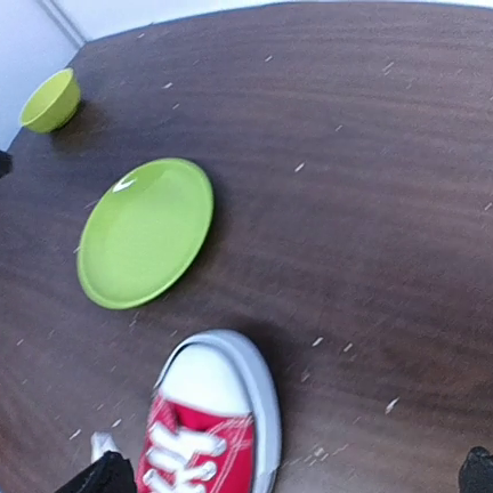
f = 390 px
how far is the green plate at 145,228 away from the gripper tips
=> 0.301 m
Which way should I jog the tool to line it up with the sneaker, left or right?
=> Left
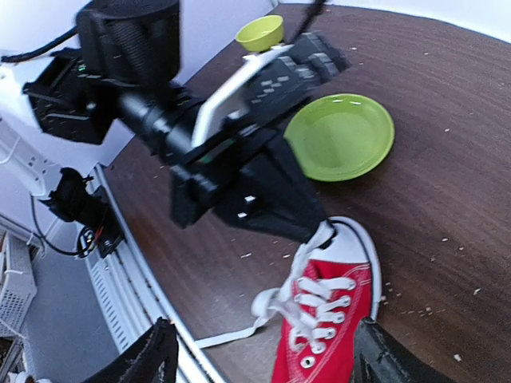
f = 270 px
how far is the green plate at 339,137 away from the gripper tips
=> 0.306 m
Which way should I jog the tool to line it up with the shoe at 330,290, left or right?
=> Right
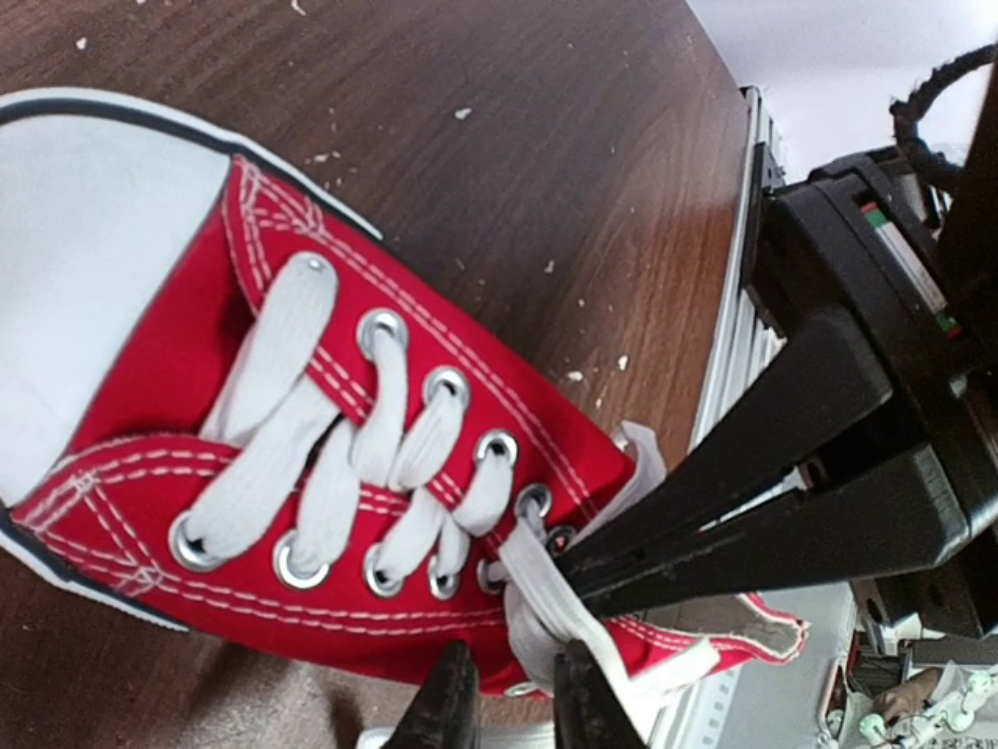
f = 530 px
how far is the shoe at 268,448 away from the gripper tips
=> 0.062 m
